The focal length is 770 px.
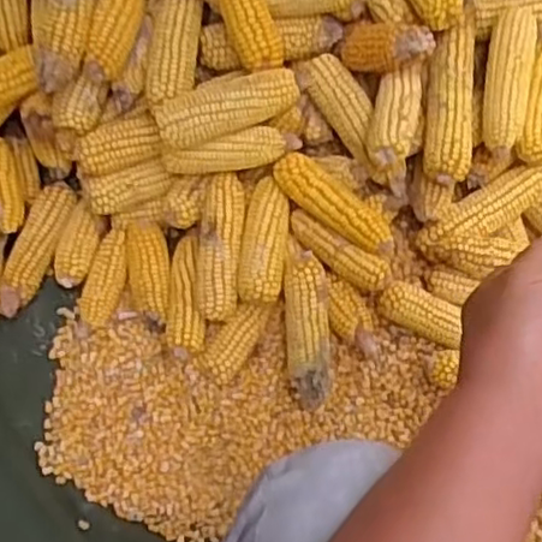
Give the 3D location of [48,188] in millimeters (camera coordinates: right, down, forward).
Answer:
(-246, -89, 912)

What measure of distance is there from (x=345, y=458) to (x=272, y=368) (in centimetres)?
45.4

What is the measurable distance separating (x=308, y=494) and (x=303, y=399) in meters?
0.445

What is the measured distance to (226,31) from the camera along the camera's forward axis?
81.4cm

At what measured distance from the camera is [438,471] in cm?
32.3

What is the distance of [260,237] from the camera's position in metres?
0.815

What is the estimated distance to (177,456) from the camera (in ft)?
2.665

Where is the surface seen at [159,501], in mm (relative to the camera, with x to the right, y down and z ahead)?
(-117, 242, 802)

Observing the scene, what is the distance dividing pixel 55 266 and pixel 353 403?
0.356 m

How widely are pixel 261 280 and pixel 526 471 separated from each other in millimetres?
486

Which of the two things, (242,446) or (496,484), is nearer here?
(496,484)

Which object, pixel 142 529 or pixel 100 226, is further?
pixel 100 226

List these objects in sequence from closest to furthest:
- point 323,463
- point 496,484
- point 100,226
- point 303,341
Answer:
point 496,484 → point 323,463 → point 303,341 → point 100,226

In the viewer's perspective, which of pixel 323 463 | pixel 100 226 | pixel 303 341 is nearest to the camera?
pixel 323 463

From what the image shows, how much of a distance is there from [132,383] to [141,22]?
36.9 centimetres

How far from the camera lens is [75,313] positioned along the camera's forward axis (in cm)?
88.3

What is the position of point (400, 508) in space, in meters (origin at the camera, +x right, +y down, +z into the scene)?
(0.055, 0.101, 0.317)

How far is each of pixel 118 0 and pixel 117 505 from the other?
504 mm

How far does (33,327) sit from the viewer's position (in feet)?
2.875

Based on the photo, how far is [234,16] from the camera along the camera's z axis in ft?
2.605

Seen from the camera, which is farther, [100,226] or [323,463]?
[100,226]

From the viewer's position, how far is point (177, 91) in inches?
32.09

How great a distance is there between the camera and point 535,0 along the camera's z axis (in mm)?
818
